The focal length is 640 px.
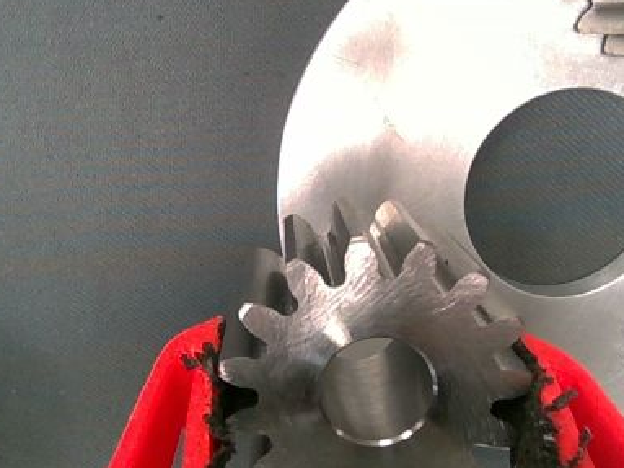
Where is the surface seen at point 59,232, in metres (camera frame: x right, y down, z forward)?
(-0.062, 0.000, 0.155)

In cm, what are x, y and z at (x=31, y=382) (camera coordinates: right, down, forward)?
(-7.3, 3.9, 16.7)

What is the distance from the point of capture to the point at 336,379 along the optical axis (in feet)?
0.299

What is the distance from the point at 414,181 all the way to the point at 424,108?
0.68 inches

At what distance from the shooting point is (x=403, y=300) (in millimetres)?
83

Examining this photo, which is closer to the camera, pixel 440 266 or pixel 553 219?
pixel 440 266

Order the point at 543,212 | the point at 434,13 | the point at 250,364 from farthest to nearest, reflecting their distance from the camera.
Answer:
the point at 543,212, the point at 434,13, the point at 250,364

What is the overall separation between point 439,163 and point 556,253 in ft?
0.139

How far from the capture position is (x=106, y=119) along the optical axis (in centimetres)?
14.8

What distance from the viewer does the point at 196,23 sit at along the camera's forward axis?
14.3 cm

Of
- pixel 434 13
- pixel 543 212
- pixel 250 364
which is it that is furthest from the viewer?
pixel 543 212

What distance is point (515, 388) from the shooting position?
85mm

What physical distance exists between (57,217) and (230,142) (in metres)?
0.046

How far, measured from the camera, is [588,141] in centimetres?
15.6

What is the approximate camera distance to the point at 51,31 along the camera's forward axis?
141 mm

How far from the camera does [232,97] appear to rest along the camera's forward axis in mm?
148

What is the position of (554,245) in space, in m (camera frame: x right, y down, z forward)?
(0.062, 0.003, 0.164)

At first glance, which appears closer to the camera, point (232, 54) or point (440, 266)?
point (440, 266)

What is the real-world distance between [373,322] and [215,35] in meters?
0.088

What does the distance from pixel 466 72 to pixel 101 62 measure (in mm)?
84

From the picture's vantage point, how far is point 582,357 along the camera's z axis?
0.168 m

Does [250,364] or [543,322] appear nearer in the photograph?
[250,364]

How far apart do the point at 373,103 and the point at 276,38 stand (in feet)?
0.089
